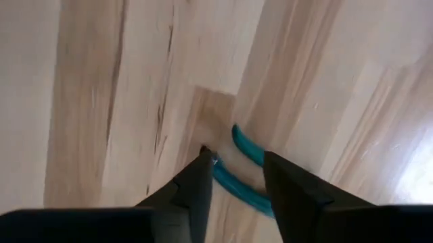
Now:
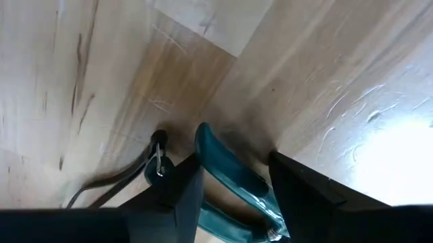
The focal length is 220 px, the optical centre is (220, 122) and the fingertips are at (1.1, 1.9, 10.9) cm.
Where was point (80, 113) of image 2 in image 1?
[160, 148]
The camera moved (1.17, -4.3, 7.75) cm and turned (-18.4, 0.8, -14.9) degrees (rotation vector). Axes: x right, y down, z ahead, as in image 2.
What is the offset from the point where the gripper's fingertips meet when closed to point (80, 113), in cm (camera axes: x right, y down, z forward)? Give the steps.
Same point in image 1: (160, 148)
Lens distortion: small
Without the rotation = (160, 148) rotated by (18.4, -0.8, 14.9) degrees = (160, 60)
Disparity in x = 160 - 80 = 80 px
Pixels from centre = 160 - 220 = -60 px
Depth = (focal length * move right - pixels from centre * move ahead) / disparity = (220 * 1.17 - (-60) * 7.75) / 80 = (257.4 - (-465)) / 80 = 722.4 / 80 = 9.0 cm
Right of the camera = (x - centre x) * depth / focal length = (80 - 220) * 9.0 / 220 = -5.7 cm
Down from the camera = (y - centre y) * depth / focal length = (113 - 122) * 9.0 / 220 = -0.4 cm
Offset = (right, down, depth) - fingertips = (-5.7, -0.4, 9.0) - (1.1, 1.9, 10.9) = (-6.8, -2.3, -1.9) cm
Between the fingers? no
